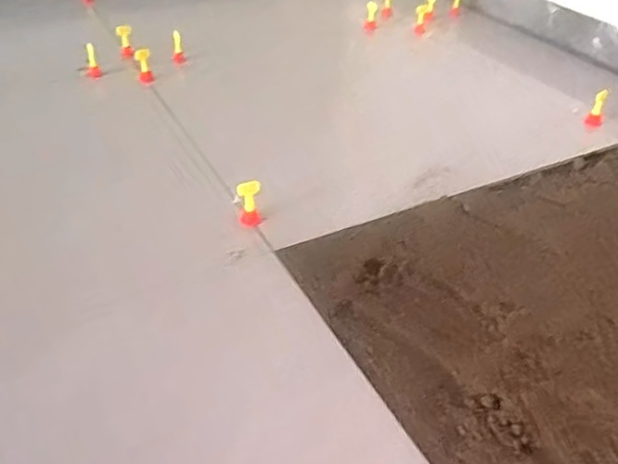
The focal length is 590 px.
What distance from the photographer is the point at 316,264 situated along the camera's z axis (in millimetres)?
911

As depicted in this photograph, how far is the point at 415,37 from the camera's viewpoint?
5.878 feet

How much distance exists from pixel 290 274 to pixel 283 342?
0.398 ft

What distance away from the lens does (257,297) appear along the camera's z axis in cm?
87.5

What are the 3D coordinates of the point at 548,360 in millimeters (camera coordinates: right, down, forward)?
(313, 167, 768)

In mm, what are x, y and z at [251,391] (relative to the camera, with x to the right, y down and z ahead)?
(-75, 207, 765)

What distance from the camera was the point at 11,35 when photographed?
170.0 cm

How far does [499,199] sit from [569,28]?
94.8cm

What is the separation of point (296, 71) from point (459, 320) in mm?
1059

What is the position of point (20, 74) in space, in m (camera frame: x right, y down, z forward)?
(-0.764, -0.417, 1.563)

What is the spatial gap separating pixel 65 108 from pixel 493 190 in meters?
1.034

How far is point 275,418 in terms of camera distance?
0.724 m

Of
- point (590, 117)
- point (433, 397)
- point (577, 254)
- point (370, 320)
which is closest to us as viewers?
point (433, 397)

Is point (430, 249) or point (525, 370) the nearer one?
point (525, 370)

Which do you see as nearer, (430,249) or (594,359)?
(594,359)

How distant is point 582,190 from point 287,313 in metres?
0.621

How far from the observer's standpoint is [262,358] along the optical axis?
79.9 centimetres

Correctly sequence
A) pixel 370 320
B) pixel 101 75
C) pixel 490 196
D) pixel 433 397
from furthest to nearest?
1. pixel 101 75
2. pixel 490 196
3. pixel 370 320
4. pixel 433 397

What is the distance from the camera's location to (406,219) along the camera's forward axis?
100.2cm

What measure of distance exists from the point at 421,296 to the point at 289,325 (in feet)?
0.651

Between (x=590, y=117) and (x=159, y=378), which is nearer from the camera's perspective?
(x=159, y=378)

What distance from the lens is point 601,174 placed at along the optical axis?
1.166m

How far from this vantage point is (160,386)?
80.7 centimetres
